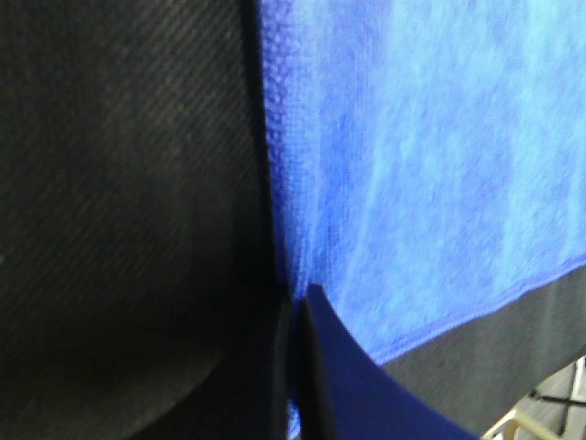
* **depth of the point at (394, 167):** 138 mm
* **estimated depth of the point at (524, 206):** 195 mm
* **the point at (304, 71) observed depth:** 107 mm
* **camera proximity the point at (51, 36) vs the point at (201, 378):** the point at (51, 36)
* **estimated 3D distance, the point at (282, 137) to the point at (51, 36):** 51 mm
